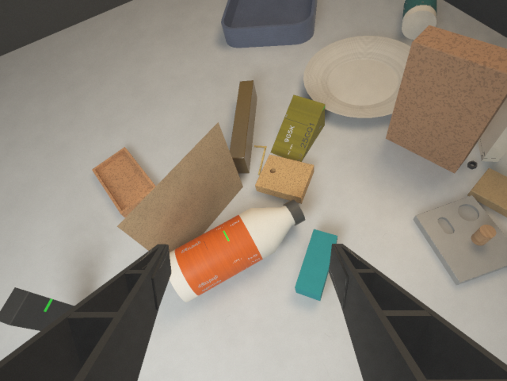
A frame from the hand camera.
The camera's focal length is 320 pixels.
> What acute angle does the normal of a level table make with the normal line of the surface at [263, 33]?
Roughly 90 degrees
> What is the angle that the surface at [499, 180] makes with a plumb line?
Roughly 90 degrees
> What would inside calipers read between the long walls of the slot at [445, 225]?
Roughly 1.2 cm
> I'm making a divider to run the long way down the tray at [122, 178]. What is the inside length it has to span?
Roughly 10.3 cm
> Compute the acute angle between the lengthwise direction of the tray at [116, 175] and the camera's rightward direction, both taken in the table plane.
Roughly 51 degrees
